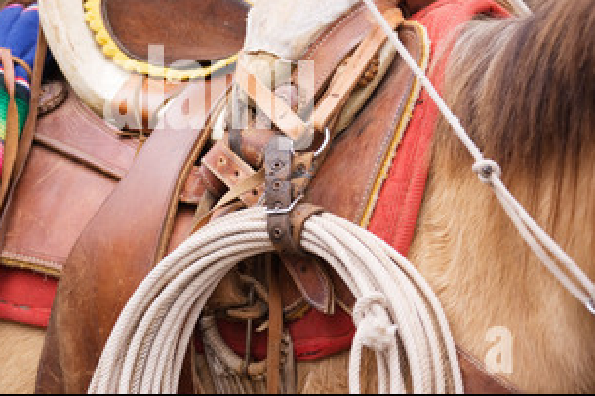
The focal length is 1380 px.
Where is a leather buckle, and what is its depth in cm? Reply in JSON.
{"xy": [293, 219], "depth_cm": 120.7}
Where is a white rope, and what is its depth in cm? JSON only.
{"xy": [246, 235], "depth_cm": 122.4}
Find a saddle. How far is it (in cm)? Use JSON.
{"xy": [221, 125], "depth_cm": 138.5}
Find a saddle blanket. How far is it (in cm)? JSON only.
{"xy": [315, 324], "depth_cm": 124.2}
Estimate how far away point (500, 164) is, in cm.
116.2
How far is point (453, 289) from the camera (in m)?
1.17
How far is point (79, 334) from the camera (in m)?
1.36
